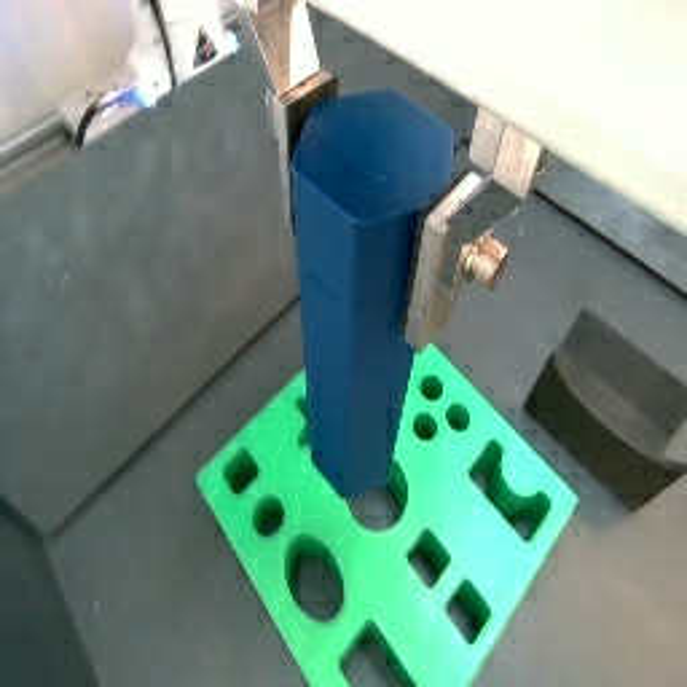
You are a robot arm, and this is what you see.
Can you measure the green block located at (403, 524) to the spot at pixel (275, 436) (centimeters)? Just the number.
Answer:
12.4
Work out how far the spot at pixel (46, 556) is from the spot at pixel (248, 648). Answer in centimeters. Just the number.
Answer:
20.0
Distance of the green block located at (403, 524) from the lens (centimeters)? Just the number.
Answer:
33.7
